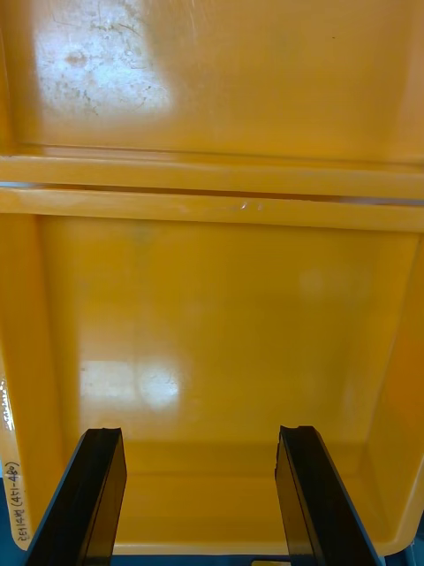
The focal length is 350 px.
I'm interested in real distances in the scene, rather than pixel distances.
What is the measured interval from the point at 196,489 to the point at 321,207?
11.56 inches

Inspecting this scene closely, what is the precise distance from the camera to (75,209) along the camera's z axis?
0.198 metres

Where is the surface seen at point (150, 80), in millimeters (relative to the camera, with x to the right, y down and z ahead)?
(-36, -131, 233)

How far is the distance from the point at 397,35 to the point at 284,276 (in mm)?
181

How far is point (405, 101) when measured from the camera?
0.242m

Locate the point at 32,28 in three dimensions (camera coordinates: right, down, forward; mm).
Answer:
(-111, -158, 221)

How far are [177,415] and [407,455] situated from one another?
20.2 centimetres

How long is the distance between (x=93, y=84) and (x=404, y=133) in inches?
8.76

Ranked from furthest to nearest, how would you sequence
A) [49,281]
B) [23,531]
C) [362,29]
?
[23,531] → [49,281] → [362,29]

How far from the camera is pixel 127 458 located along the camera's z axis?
341mm

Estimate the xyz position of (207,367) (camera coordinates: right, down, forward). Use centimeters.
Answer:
(0.3, 8.3, 30.9)

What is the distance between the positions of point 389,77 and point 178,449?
1.177 feet

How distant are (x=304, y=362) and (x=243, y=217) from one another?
0.554 ft

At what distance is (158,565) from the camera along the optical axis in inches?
12.45

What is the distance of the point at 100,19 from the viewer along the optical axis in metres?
0.221

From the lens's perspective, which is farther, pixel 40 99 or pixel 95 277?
pixel 95 277

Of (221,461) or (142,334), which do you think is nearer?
(142,334)

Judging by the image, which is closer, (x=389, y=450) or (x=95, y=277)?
(x=95, y=277)

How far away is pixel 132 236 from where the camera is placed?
268 mm

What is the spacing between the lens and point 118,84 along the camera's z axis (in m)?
0.234

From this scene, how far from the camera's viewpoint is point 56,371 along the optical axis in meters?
0.308

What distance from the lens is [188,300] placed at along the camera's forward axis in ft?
0.942

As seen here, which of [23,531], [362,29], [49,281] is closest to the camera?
[362,29]
